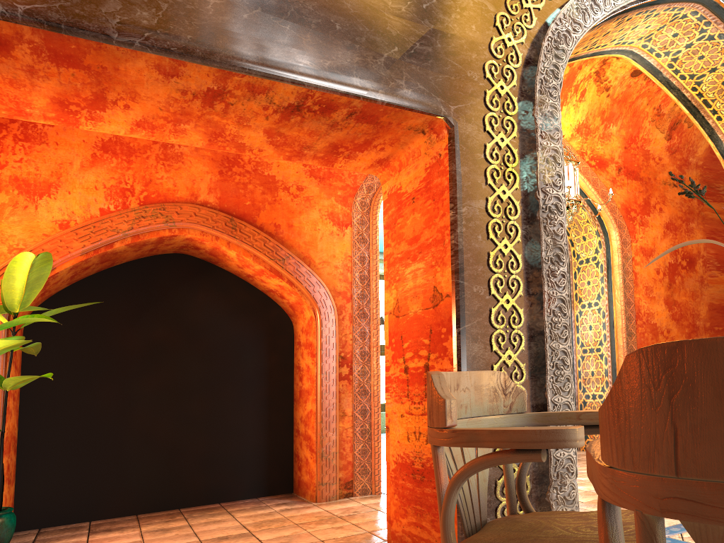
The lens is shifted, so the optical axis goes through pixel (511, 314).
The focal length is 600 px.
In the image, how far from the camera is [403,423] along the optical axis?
4.09 metres

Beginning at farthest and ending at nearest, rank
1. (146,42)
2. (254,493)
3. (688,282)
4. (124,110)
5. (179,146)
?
(688,282), (254,493), (179,146), (124,110), (146,42)

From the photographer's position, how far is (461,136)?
3.66m

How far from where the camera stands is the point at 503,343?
3650 millimetres

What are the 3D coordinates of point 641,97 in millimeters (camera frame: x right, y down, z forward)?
(1875, -3119, 8640)

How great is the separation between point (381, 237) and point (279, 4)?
10452mm

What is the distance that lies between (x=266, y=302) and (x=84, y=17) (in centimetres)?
437

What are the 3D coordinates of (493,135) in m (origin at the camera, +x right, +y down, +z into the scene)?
(-0.11, -1.12, 3.78)

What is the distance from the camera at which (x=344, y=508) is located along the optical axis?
5.71m

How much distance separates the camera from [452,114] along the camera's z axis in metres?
3.64

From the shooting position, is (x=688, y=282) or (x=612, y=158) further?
(x=688, y=282)

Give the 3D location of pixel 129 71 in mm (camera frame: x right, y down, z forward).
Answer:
(-1855, -1184, 2927)

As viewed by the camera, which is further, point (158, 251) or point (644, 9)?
point (158, 251)

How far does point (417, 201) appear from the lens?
13.2ft

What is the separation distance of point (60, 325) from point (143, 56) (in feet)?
13.3

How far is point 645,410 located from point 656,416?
2 cm

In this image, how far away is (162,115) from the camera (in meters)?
3.41

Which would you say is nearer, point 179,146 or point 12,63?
point 12,63

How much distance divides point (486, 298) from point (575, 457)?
44.9 inches

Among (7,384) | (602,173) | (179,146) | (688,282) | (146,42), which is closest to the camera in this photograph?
(146,42)

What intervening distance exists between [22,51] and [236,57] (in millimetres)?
894

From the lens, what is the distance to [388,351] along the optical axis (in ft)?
14.3

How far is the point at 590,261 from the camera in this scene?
9114mm
